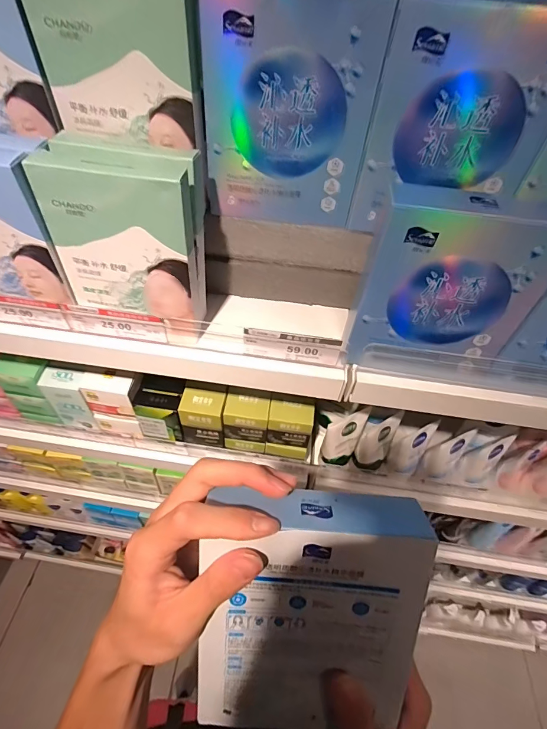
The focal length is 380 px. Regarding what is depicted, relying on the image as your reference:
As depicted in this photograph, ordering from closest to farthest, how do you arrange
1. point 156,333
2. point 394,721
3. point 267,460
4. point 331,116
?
point 394,721 → point 331,116 → point 156,333 → point 267,460

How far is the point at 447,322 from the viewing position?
13.67 inches

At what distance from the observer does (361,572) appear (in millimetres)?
232

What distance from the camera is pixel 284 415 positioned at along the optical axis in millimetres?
533

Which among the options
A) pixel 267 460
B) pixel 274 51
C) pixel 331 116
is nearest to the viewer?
pixel 274 51

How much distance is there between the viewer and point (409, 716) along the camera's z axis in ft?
0.899

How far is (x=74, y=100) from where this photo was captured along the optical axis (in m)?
0.318

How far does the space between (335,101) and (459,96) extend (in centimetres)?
9.5

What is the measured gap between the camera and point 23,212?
0.305m

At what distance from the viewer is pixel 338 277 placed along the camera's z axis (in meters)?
0.437

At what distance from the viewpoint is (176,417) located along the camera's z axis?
1.783ft

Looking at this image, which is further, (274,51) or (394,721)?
(274,51)

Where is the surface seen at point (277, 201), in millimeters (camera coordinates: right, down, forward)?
(3, -163, 380)

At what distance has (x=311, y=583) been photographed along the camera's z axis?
0.236 meters

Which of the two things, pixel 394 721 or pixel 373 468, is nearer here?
pixel 394 721

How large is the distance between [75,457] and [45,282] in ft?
1.659

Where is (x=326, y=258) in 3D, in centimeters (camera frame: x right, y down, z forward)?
(5.9, -11.7, 42.3)

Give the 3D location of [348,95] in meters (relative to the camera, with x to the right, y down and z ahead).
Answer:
(0.061, -0.218, 0.309)

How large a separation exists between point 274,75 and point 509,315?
279 millimetres

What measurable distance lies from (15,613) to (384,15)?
1890mm

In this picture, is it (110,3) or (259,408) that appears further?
(259,408)

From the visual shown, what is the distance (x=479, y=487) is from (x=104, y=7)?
705 millimetres

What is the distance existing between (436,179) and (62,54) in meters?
0.325
